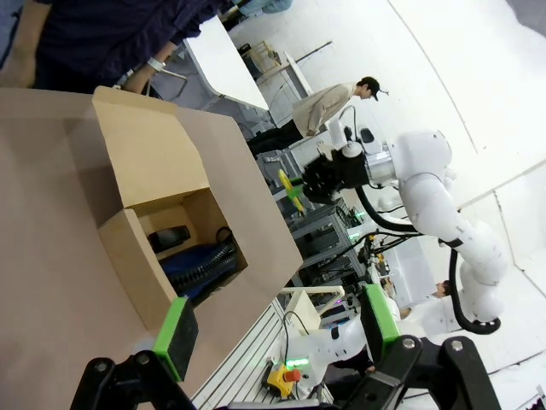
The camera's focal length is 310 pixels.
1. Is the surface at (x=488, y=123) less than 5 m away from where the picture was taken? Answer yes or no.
Yes
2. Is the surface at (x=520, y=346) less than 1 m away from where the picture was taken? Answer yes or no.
No
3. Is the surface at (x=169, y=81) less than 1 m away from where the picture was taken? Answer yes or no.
No
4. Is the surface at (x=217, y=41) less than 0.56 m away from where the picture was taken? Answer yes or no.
No
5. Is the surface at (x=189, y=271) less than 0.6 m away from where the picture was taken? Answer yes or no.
Yes
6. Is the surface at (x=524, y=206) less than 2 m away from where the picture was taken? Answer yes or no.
No
